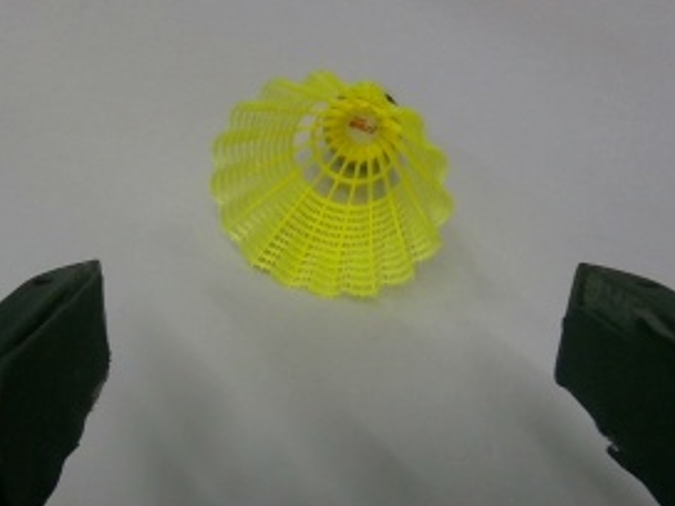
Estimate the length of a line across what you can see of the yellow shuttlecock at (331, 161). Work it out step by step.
True span ≈ 6.7 cm
Edge pixels: (331, 75), (331, 296)
Span in the image = 296 - 75 = 221 px
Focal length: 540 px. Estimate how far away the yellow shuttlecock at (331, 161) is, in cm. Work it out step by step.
Depth = focal length × true span / span in the image = 540 × 6.7 / 221 = 16.4 cm
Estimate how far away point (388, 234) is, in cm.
16.4
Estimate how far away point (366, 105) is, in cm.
17.3
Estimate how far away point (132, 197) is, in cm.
19.0
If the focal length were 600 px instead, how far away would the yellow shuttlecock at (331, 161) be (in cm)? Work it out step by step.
Depth = focal length × true span / span in the image = 600 × 6.7 / 221 = 18.2 cm
